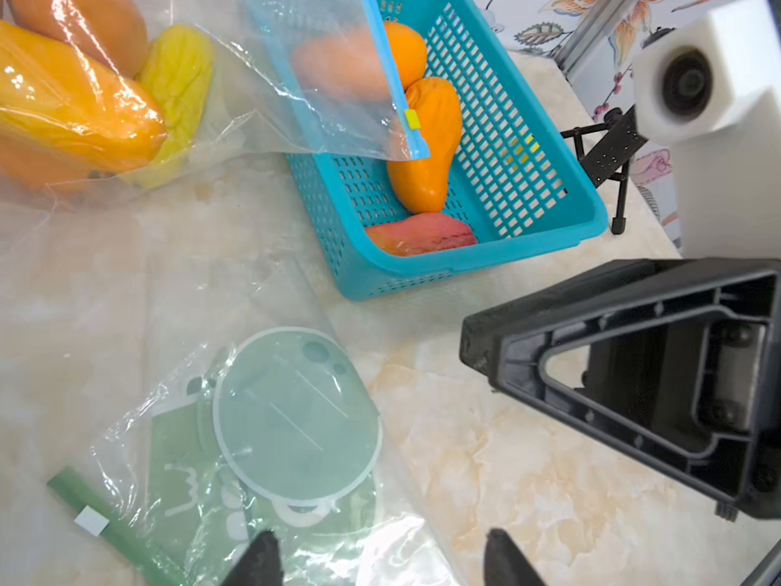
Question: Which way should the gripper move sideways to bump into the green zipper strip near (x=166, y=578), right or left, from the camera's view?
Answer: left

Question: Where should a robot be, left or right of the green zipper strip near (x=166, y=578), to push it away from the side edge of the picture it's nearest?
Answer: left

